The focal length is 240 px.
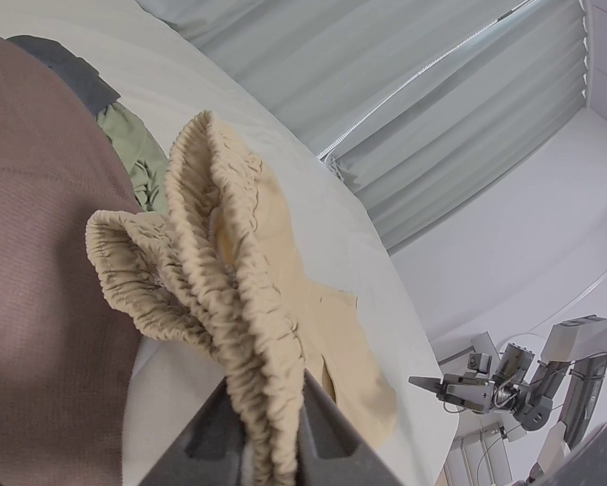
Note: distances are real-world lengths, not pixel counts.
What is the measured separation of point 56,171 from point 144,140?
0.112m

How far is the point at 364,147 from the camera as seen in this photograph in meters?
1.437

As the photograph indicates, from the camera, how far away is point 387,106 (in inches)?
48.39

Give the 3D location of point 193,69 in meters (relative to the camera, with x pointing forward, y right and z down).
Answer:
(0.562, -0.300, -0.506)

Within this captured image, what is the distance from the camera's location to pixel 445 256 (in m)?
2.065

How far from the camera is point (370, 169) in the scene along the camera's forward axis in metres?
1.559

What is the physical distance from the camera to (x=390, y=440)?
34.9 centimetres

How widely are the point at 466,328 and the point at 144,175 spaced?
261.4 centimetres

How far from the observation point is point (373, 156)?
1.476m

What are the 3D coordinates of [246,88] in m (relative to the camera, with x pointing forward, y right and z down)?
(0.999, -0.246, -0.724)

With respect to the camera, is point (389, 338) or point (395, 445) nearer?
point (395, 445)

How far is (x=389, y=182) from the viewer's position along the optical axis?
171.4 cm

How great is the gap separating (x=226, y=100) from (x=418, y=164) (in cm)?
145.3

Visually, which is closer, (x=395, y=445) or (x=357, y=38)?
(x=395, y=445)

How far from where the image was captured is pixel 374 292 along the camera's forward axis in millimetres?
708

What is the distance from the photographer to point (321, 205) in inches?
30.17

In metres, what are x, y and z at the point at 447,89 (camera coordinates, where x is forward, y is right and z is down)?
(1.172, 0.854, -0.854)

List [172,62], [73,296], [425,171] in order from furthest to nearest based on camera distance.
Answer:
[425,171], [172,62], [73,296]

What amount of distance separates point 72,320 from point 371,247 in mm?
1092

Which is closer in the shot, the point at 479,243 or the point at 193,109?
the point at 193,109

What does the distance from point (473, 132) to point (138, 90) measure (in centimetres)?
197.1

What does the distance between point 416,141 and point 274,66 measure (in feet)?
3.233

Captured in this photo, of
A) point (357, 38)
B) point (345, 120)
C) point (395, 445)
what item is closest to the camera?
point (395, 445)
